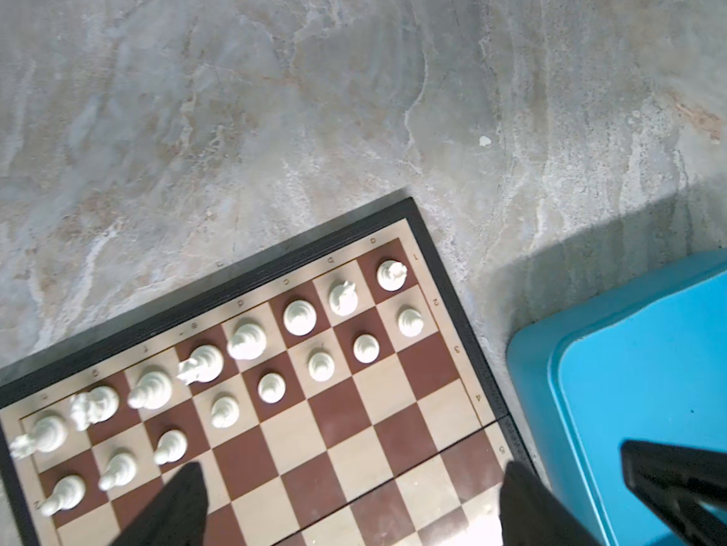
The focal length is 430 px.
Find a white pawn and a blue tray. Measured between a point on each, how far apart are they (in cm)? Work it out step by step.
White pawn: at (46, 438), depth ≈ 24.2 cm
Blue tray: at (645, 364), depth ≈ 29.8 cm
Difference across the image ≈ 37.9 cm
Depth difference = 29.8 - 24.2 = 5.6 cm
Straight-line distance = sqrt(difference across the image^2 + depth difference^2) = sqrt(37.9^2 + 5.6^2) = 38.3 cm
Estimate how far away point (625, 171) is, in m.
0.321
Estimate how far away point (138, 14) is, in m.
0.309
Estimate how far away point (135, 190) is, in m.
0.291
